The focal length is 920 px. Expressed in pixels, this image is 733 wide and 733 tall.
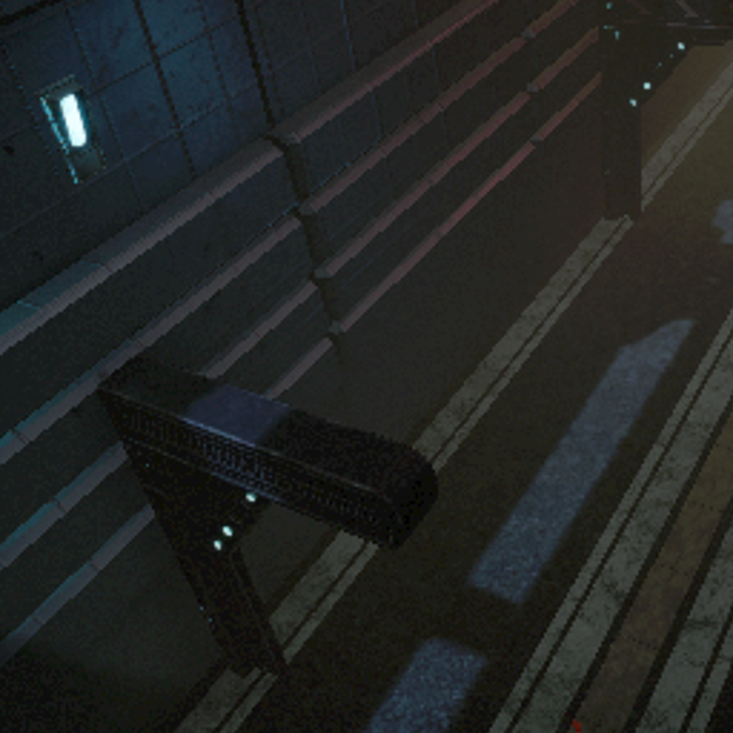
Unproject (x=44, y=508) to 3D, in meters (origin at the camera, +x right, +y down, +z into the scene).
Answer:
(-3.15, 1.40, 9.45)

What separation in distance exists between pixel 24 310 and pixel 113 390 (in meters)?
1.11

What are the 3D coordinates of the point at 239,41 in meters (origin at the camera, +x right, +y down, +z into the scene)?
(-1.34, -3.52, 10.00)

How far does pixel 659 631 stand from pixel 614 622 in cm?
59

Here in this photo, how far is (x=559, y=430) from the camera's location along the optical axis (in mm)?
14598

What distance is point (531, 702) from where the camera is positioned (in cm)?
1111

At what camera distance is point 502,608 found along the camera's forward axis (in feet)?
40.1

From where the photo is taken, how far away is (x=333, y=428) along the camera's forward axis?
322 inches

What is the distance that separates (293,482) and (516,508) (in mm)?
6131

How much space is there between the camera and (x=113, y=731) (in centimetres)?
1116

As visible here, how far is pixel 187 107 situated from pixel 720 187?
542 inches

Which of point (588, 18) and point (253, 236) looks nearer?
point (253, 236)

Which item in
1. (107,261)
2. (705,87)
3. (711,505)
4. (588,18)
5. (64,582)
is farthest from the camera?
(705,87)

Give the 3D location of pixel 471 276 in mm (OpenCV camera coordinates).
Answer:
(1838, -1549, 15536)

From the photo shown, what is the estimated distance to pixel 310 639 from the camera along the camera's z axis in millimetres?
12471

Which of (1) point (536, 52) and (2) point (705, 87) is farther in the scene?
(2) point (705, 87)

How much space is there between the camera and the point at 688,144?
2116 cm

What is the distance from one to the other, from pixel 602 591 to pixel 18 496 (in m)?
7.38

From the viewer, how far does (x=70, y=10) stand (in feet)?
27.3

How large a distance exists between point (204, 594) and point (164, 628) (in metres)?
0.77

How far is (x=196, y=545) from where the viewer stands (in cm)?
1067

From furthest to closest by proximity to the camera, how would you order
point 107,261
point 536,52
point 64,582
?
point 536,52
point 64,582
point 107,261

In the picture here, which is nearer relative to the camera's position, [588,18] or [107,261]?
[107,261]
